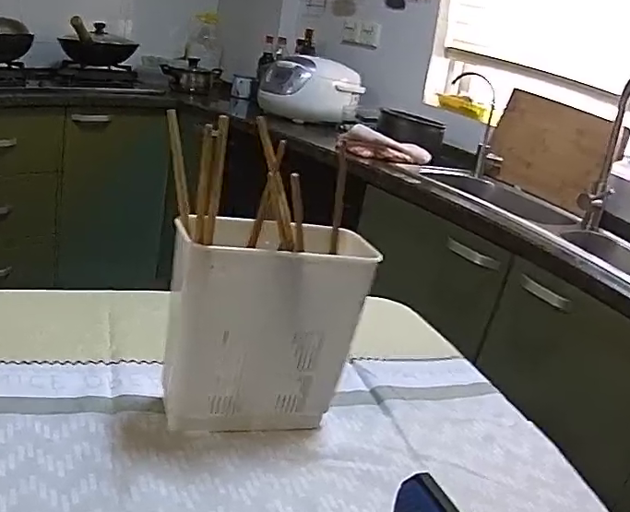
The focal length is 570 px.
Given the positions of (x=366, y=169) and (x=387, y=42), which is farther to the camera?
(x=387, y=42)

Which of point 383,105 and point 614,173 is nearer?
point 614,173

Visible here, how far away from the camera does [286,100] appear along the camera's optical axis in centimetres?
167.3

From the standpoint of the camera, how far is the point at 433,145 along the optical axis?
1550 mm

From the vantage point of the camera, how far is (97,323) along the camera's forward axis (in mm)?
531

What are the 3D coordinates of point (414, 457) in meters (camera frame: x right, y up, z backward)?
(0.090, -0.164, -0.455)

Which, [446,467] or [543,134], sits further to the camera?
[543,134]

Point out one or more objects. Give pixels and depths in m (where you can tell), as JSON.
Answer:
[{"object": "chopsticks", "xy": [279, 194]}, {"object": "white holder", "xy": [268, 335], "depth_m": 0.399}]

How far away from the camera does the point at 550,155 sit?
1474mm

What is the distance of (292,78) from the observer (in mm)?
1677

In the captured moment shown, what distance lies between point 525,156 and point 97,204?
4.467 ft

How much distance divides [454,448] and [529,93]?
136.2 centimetres

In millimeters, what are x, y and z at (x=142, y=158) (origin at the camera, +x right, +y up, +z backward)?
(-572, 341, -1851)

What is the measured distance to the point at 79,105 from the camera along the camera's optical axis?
5.380 feet

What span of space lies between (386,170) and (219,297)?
95.4 cm

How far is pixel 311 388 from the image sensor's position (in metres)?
0.437

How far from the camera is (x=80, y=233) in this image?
5.941ft

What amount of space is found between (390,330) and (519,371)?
47.6 centimetres
